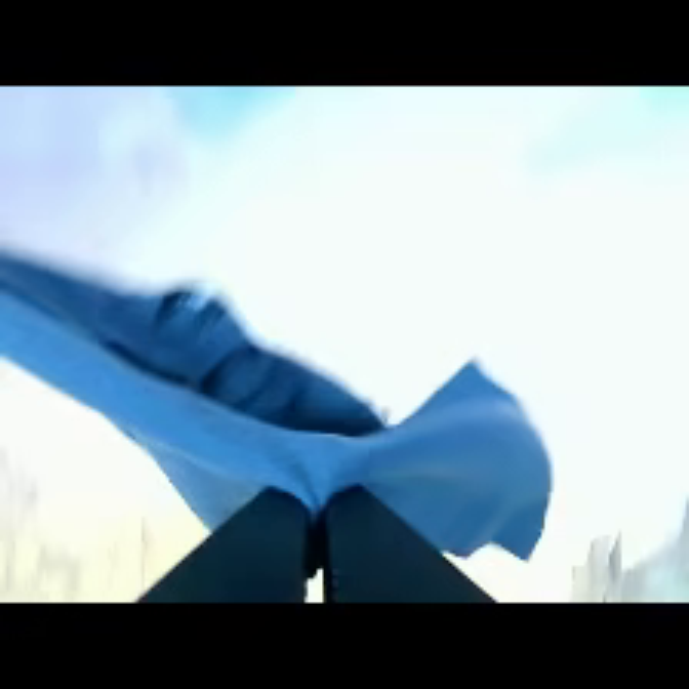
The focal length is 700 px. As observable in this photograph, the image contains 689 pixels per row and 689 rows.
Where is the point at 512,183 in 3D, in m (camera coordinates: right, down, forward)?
(0.178, -0.167, 0.589)

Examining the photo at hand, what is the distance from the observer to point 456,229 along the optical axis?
592 mm

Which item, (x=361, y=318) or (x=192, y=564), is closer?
(x=192, y=564)

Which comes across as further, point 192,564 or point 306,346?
point 306,346

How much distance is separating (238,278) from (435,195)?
0.178 metres

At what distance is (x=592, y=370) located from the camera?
0.572 m

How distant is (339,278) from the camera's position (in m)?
0.591

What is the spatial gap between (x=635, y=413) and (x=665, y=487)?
0.060m

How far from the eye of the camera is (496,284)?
0.600m

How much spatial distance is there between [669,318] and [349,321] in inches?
10.02

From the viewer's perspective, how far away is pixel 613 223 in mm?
586

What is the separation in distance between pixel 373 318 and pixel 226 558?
1.624 ft

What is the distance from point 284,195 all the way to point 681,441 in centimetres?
36.6

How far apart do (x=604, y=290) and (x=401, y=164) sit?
0.198 metres

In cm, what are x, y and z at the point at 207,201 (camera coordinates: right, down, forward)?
(-7.7, -15.3, 59.4)

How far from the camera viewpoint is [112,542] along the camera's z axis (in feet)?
2.100

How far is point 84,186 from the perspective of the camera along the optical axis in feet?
1.975

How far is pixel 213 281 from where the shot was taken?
59.1cm

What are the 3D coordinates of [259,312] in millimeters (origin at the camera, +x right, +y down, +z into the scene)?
(-33, -59, 590)

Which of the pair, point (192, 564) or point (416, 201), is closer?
point (192, 564)

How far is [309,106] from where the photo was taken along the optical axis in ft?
1.921
